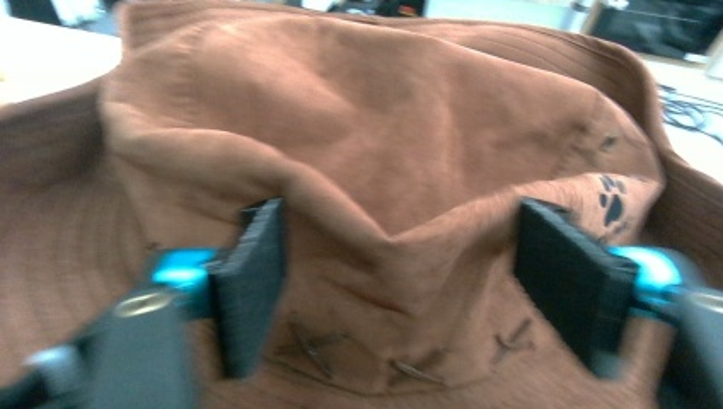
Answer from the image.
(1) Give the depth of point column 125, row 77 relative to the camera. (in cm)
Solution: 12.5 centimetres.
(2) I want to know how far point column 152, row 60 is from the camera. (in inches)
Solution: 5.0 inches.
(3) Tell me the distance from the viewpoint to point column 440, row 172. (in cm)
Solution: 12.7 centimetres.
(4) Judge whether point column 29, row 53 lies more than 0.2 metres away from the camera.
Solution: Yes.
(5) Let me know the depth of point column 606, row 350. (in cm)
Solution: 6.7 centimetres.
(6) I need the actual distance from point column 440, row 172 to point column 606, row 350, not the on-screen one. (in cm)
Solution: 7.3 centimetres.
